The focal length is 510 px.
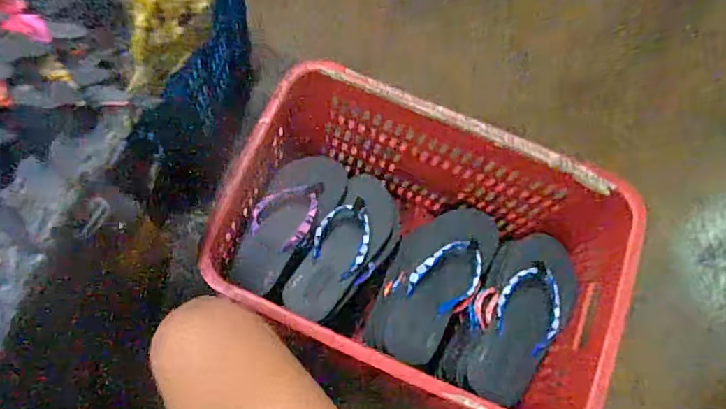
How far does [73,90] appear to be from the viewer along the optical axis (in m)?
0.321

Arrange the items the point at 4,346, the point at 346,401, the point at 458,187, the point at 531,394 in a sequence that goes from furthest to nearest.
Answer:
the point at 458,187, the point at 531,394, the point at 346,401, the point at 4,346

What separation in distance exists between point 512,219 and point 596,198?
116 millimetres

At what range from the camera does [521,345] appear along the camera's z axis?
73.8 cm

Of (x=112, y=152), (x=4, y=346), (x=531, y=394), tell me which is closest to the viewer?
(x=4, y=346)

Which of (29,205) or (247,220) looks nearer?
(29,205)

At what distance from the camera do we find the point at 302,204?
0.746 metres

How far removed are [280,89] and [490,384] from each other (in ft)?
1.661

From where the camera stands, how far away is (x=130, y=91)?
358mm

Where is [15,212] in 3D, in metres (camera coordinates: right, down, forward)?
(-0.237, 0.005, 0.319)

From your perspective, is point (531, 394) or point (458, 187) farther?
point (458, 187)

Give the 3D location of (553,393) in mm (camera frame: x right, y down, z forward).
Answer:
(251, 256, 729)

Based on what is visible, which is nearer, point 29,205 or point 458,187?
point 29,205

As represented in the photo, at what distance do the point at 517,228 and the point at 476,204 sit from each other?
7.2cm

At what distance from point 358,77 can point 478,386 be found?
467mm

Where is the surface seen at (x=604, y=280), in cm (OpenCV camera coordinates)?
(31.6, 10.3, 73.6)

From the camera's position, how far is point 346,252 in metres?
0.806

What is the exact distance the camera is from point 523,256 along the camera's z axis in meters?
0.810

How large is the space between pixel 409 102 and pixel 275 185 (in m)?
0.227

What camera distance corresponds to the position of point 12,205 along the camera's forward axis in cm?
31.9

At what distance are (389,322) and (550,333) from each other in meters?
0.214

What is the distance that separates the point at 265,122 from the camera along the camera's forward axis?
703 millimetres

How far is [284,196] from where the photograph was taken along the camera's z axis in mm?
749
